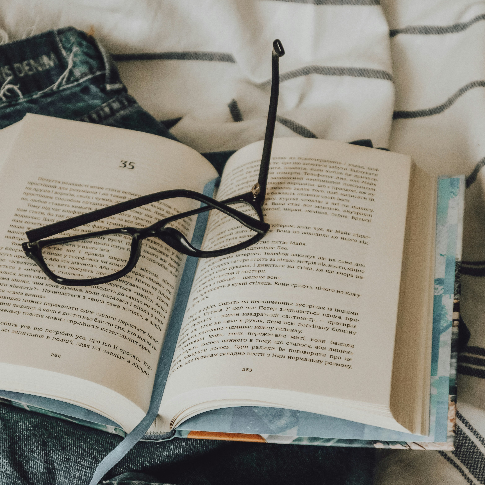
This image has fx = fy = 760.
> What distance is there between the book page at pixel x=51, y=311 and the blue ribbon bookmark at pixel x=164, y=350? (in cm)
6.9 cm.
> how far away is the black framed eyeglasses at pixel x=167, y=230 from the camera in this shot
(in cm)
46.5 cm.
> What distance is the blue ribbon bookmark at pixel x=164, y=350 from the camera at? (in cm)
44.6 cm.
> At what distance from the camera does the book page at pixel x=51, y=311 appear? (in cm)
43.1 cm.
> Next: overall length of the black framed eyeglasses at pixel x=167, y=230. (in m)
0.148 m.
